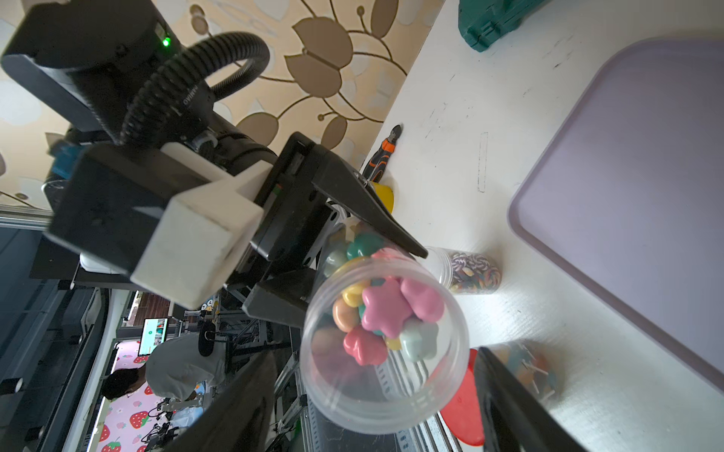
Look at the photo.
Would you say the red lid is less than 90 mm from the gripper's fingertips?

No

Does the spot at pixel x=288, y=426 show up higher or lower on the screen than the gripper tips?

Lower

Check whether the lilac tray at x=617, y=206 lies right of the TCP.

Yes

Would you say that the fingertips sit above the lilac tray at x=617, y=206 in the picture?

No

